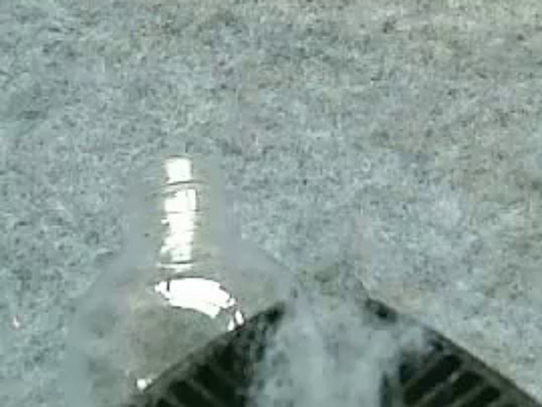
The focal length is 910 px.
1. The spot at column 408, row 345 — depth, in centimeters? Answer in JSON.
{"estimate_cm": 11.0}
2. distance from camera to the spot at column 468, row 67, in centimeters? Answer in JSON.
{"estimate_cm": 19.6}
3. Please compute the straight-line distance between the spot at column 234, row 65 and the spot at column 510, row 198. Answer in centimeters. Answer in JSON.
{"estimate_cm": 6.7}
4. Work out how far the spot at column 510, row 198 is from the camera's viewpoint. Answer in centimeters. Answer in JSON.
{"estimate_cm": 18.2}
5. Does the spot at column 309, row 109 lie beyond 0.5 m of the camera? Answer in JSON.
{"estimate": false}
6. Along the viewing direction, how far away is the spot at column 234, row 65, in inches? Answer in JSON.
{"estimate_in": 8.0}
